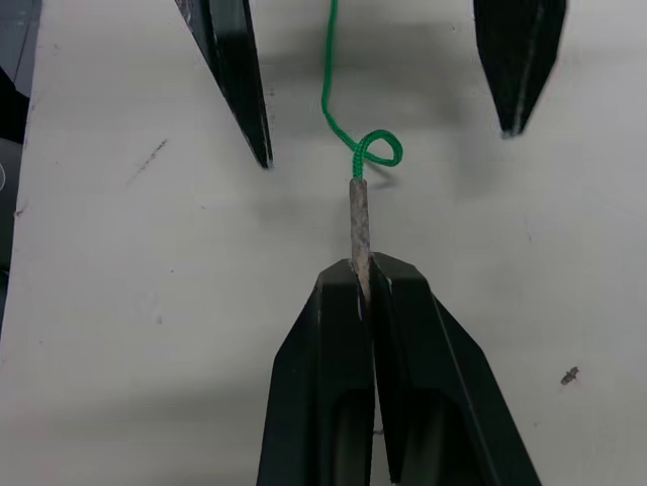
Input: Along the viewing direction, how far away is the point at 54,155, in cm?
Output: 13.5 centimeters
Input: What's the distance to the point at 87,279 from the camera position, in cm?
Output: 12.0 centimeters
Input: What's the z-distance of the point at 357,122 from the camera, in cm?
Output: 14.7 centimeters
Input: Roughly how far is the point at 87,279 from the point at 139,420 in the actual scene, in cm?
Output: 4.5 centimeters
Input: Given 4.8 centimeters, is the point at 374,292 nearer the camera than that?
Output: no
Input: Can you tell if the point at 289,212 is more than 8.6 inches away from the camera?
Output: no
